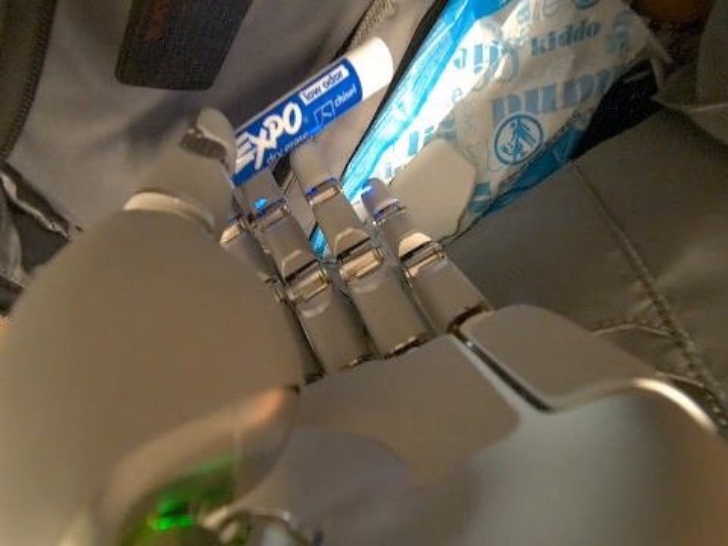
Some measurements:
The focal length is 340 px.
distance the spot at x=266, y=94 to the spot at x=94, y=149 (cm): 8.5
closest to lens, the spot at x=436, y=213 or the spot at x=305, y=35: spot at x=305, y=35
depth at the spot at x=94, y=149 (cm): 13.9
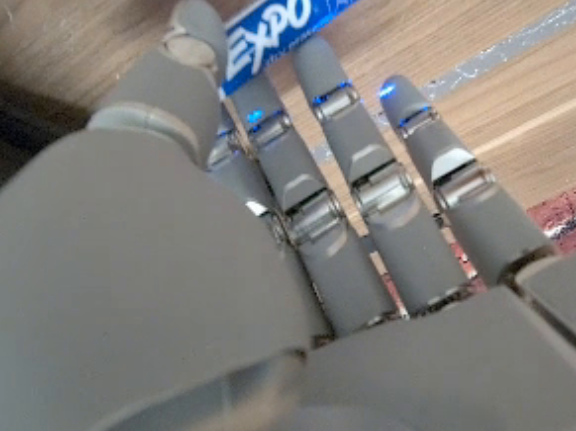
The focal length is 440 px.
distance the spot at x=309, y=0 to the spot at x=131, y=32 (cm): 9.2
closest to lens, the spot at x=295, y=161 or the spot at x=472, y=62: spot at x=295, y=161
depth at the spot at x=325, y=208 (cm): 12.5
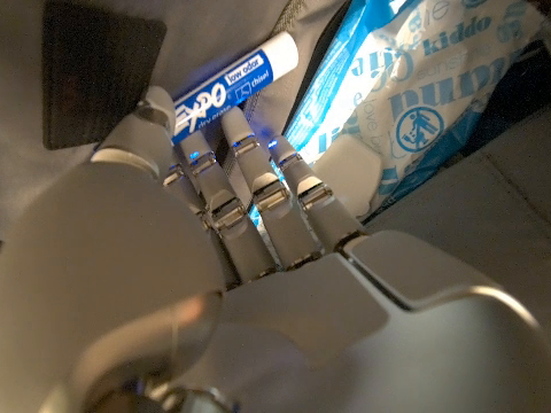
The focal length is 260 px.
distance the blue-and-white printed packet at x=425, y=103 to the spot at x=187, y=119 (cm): 15.5
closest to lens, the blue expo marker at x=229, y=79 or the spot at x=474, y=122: blue expo marker at x=229, y=79
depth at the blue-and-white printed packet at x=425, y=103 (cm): 18.4
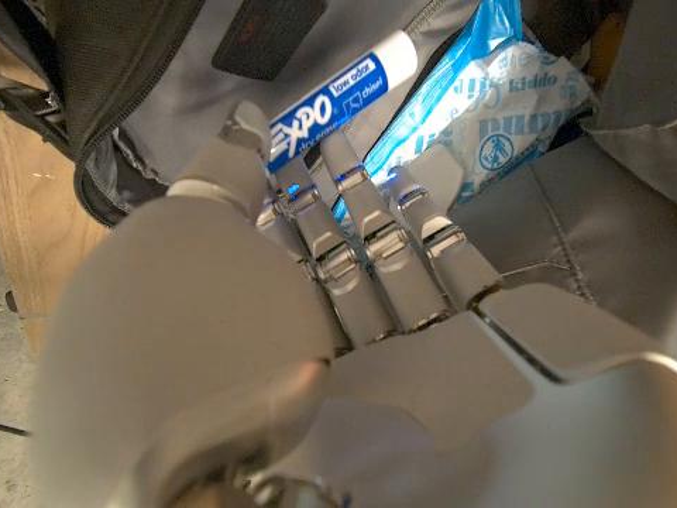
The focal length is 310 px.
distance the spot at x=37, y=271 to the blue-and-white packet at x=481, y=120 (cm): 52.0
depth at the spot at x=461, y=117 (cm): 25.9
